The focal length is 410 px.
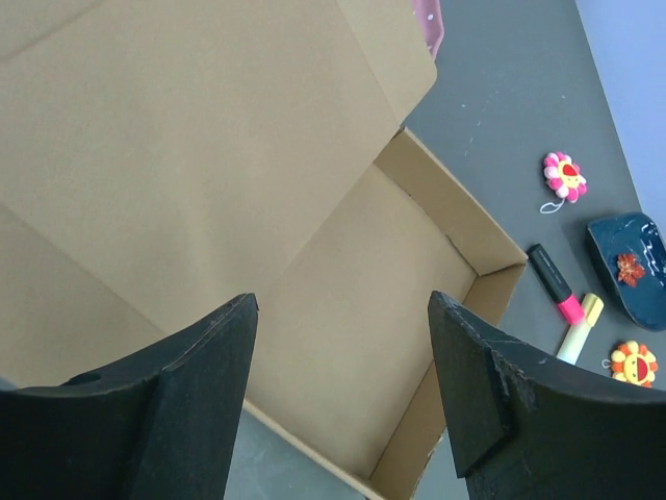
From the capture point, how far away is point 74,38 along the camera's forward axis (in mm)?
195

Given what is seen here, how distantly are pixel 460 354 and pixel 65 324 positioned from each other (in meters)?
0.19

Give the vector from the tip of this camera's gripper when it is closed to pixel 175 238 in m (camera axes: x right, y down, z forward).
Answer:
(-0.095, -0.026, 0.084)

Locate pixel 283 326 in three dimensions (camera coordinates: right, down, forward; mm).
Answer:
(-46, 64, 344)

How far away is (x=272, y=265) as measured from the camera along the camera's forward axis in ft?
0.92

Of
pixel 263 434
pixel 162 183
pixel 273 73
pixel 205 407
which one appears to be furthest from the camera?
pixel 263 434

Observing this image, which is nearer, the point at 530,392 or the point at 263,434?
the point at 530,392

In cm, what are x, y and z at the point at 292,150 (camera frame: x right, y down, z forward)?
(-3.2, -7.0, 28.3)

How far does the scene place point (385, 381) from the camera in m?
0.38

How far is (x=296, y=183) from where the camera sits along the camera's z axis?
287mm

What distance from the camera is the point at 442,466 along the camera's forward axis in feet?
1.28

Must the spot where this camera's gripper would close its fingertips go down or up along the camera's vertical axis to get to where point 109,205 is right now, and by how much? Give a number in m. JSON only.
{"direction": "up", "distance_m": 0.042}

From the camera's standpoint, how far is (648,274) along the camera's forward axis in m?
0.57

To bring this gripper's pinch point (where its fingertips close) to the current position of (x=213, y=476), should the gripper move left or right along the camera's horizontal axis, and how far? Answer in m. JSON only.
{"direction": "left", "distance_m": 0.033}

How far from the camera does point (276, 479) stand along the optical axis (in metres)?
0.32

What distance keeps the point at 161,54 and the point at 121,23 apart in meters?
0.02

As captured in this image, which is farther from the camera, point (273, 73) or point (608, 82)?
point (608, 82)

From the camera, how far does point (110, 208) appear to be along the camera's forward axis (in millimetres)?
209

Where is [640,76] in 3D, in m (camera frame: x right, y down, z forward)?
(0.477, -0.274, 0.634)

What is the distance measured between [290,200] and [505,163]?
0.33 metres

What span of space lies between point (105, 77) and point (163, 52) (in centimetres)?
3.6

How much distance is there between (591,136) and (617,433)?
67.3 centimetres

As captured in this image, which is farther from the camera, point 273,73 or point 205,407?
point 273,73

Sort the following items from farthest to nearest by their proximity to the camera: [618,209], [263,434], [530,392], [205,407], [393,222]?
[618,209] > [393,222] > [263,434] > [205,407] > [530,392]

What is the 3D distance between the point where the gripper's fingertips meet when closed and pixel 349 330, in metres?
0.23

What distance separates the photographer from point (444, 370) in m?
0.13

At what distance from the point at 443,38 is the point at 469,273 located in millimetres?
288
